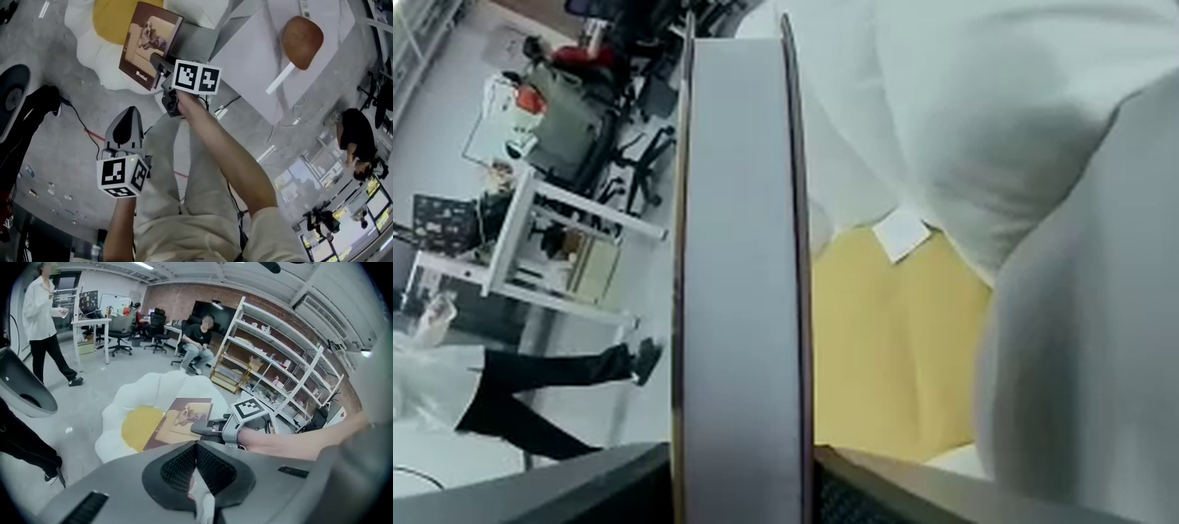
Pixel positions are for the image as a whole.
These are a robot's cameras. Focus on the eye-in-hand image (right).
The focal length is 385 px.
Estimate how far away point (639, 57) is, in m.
3.862
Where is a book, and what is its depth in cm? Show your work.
Location: (741, 249)
Endpoints: (672, 422), (804, 422)
Span in the image = 804 - 672 = 132 px
Physical span ~ 3.1 cm
Distance = focal length * physical span / span in the image = 385 * 3.1 / 132 = 9.0 cm
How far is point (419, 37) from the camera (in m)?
3.421
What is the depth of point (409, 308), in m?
4.094
